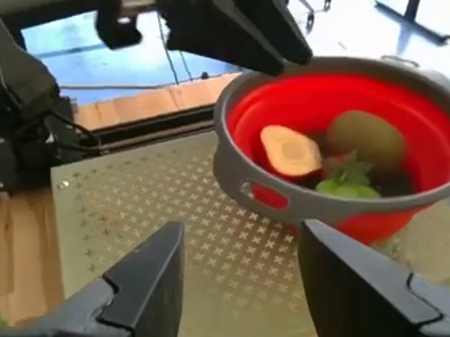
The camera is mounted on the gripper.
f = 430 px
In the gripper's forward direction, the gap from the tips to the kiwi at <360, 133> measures 25.4 cm.
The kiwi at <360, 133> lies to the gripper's right.
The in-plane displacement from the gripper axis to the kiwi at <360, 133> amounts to 11.9 cm to the right and 5.0 cm down.
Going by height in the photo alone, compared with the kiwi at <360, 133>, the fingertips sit lower.
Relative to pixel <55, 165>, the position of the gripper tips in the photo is lower.
